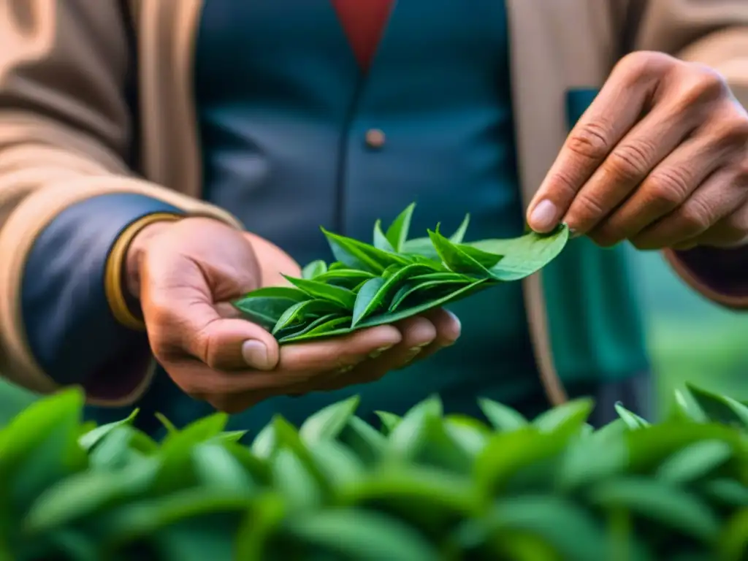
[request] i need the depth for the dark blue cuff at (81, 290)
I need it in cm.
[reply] It's 71.1 centimeters away.
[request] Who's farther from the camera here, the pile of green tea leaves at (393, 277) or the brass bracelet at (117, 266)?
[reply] The brass bracelet, I'd say.
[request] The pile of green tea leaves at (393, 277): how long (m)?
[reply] Probably 0.159 meters.
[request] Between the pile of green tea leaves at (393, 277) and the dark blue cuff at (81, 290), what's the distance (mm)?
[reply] Estimated: 214 millimeters.
